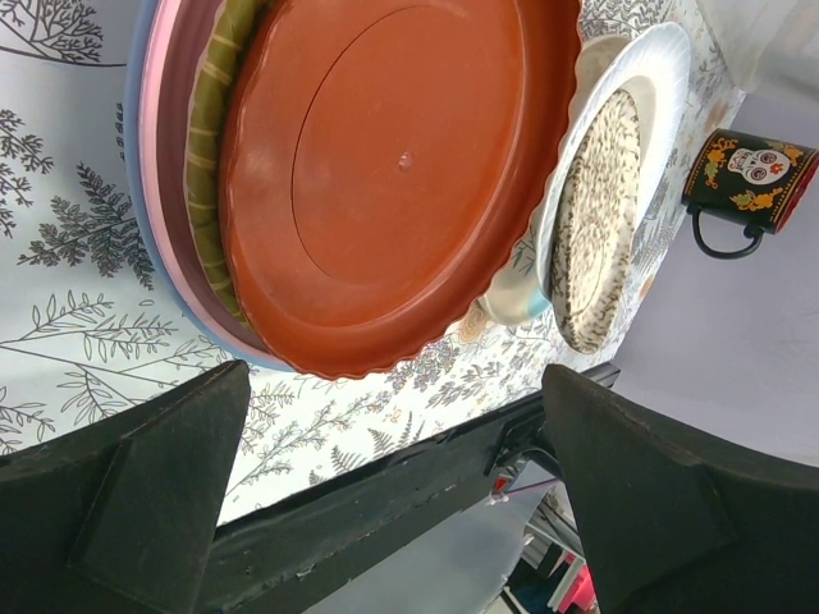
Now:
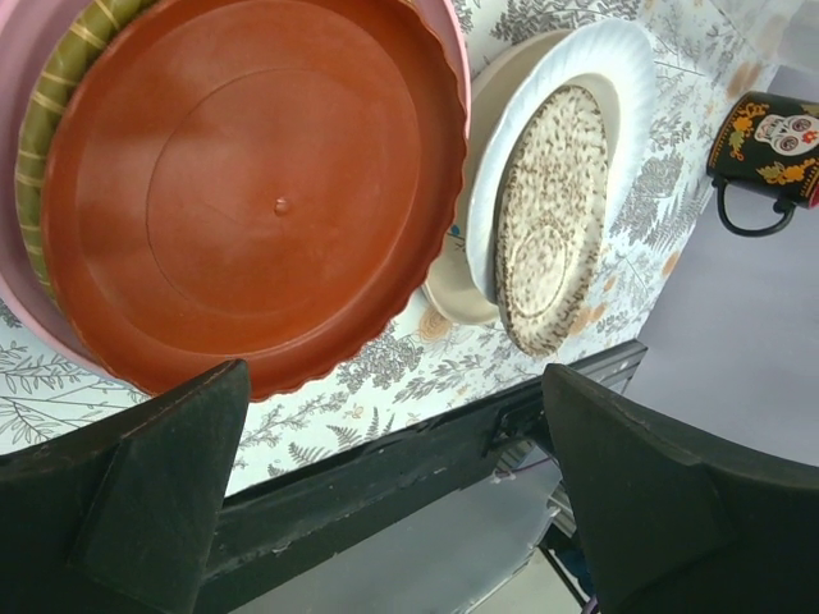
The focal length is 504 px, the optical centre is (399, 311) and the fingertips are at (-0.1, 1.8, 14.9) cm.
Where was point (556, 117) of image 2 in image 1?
[606, 117]
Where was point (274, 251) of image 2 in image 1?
[388, 212]
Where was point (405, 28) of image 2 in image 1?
out of view
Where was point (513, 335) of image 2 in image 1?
[569, 328]
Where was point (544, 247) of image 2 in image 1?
[588, 245]
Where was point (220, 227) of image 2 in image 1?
[351, 176]
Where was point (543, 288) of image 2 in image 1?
[584, 286]
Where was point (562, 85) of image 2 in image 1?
[621, 85]
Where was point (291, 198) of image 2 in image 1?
[411, 155]
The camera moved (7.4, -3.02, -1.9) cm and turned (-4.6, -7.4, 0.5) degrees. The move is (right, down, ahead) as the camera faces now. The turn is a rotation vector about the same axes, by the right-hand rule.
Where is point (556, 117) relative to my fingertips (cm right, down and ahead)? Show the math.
Same point in image 1: (606, 117)
Lens distortion: small
Corrected for the turn = (606, 117) rotated by (4.6, 7.4, -0.5) degrees = (694, 52)
Parallax in x = 694 − 556 = 138 px
Pixels from centre = 694 − 399 = 295 px
Depth = (focal length × move right − pixels from centre × move ahead) ÷ parallax = (504 × 7.4 − 295 × (-1.9)) ÷ 138 = (3729.6 − (-560.5)) ÷ 138 = 4290.1 ÷ 138 = 31.1 cm
Right of the camera ≈ 9.8 cm
Down from the camera ≈ -12.1 cm
Offset = (right, down, depth) − fingertips = (9.8, -12.1, 31.1) − (-0.1, 1.8, 14.9) = (9.9, -13.9, 16.2) cm
Would the fingertips close on that exact spot? no
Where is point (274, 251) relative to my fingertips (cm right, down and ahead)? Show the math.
Same point in image 1: (388, 212)
Lens distortion: small
Corrected for the turn = (388, 212) rotated by (4.6, 7.4, -0.5) degrees = (453, 168)
Parallax in x = 453 − 274 = 179 px
Pixels from centre = 453 − 399 = 54 px
Depth = (focal length × move right − pixels from centre × move ahead) ÷ parallax = (504 × 7.4 − 54 × (-1.9)) ÷ 179 = (3729.6 − (-102.6)) ÷ 179 = 3832.2 ÷ 179 = 21.4 cm
Right of the camera = (x − centre x) × depth ÷ focal length = (274 − 399) × 21.4 ÷ 504 = -5.3 cm
Down from the camera = (y − centre y) × depth ÷ focal length = (251 − 311) × 21.4 ÷ 504 = -2.5 cm
Offset = (right, down, depth) − fingertips = (-5.3, -2.5, 21.4) − (-0.1, 1.8, 14.9) = (-5.2, -4.3, 6.5) cm
Would the fingertips close on that exact spot? no
